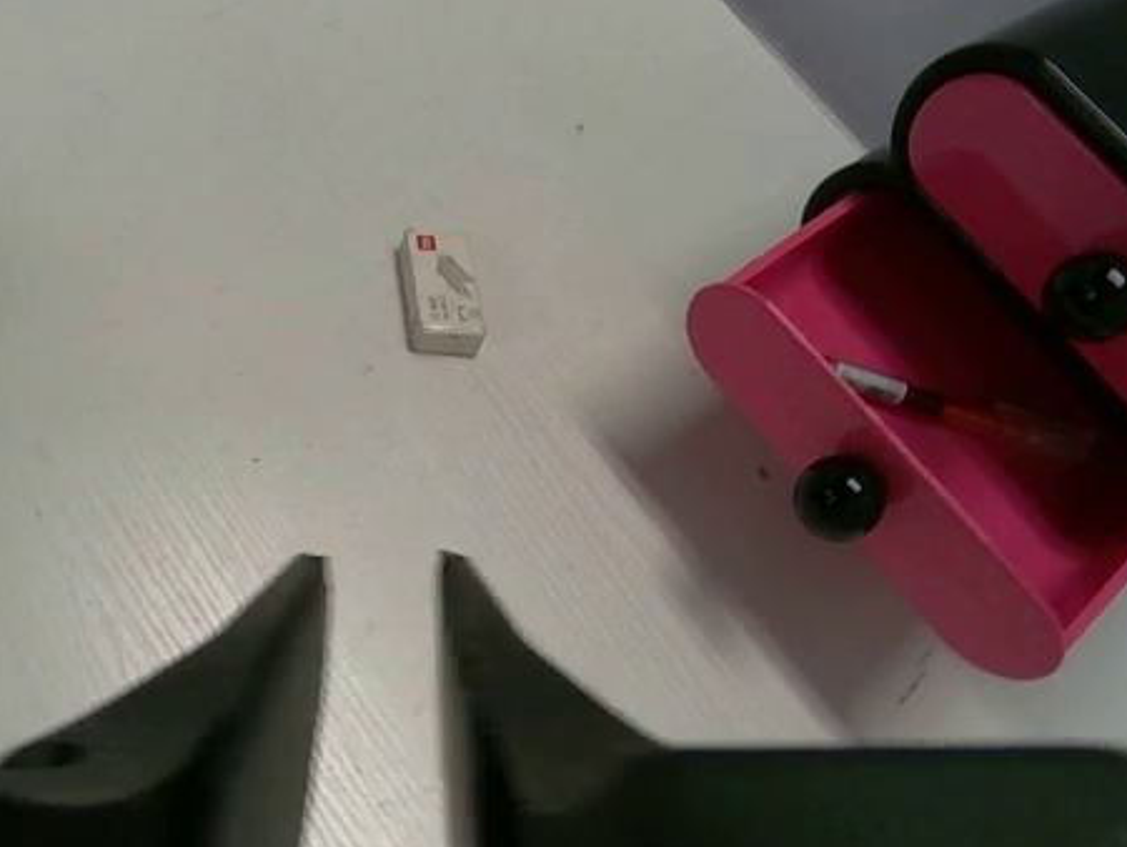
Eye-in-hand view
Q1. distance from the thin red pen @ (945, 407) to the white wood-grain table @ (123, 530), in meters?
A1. 0.321 meters

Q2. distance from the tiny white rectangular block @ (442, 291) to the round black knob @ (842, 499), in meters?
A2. 0.185 meters

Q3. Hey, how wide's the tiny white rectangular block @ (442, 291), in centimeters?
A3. 3.3 centimeters

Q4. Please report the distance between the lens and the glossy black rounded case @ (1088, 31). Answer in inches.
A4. 13.5 inches

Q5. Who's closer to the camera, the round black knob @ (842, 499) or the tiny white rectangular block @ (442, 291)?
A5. the round black knob

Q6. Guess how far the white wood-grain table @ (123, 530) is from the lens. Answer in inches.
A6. 14.1 inches

